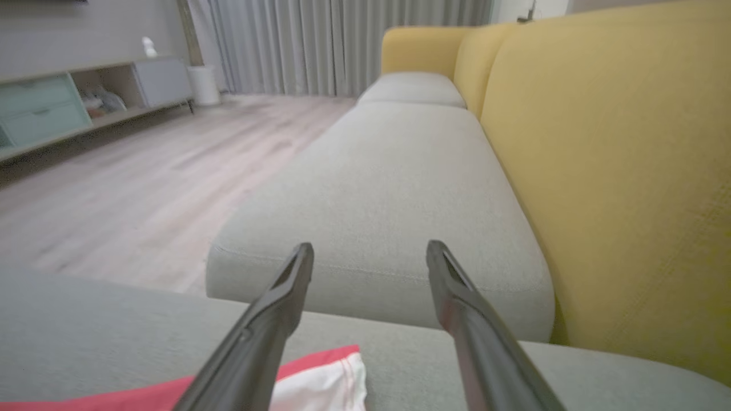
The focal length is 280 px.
<question>What's the distance from my viewpoint to the surface at <494, 79>?</question>
<answer>Approx. 1.07 m.</answer>
<question>Of the surface at <257, 125> and the surface at <246, 62>, which lies nearer to the camera?</question>
<answer>The surface at <257, 125>.</answer>
<question>The surface at <325, 20> — depth?</question>
<answer>Approx. 2.92 m.</answer>
<question>Tell me the distance from the camera to the surface at <418, 390>.</question>
<answer>Approx. 0.23 m.</answer>
<question>What's the camera depth reading for the surface at <282, 110>?</question>
<answer>Approx. 2.72 m.</answer>
<question>So how far away from us is the surface at <549, 335> in this picture?</question>
<answer>Approx. 0.40 m.</answer>
<question>Tell me how far it is between the surface at <257, 125> and the surface at <494, 79>.</question>
<answer>Approx. 1.84 m.</answer>
